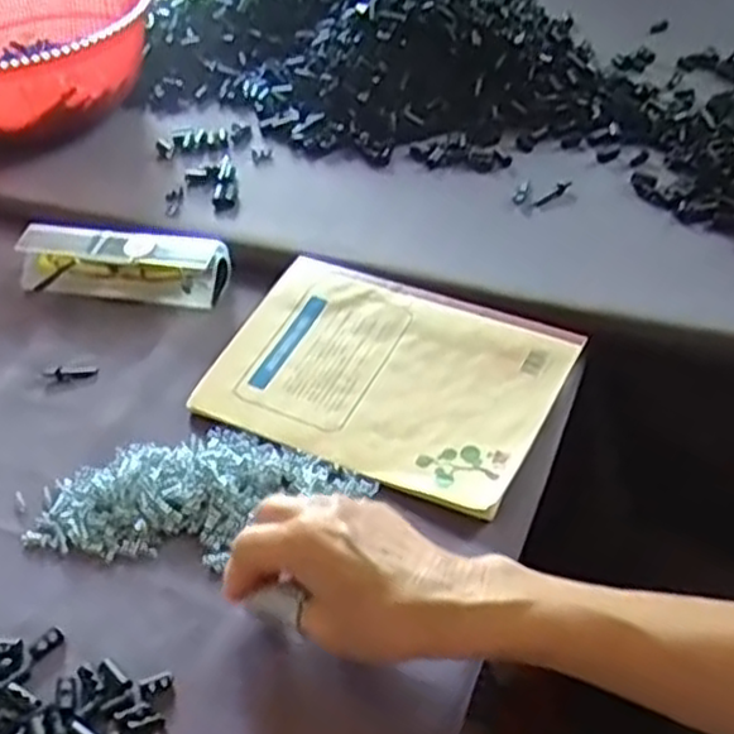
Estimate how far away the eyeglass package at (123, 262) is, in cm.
63.6
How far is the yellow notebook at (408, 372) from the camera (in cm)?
53.8
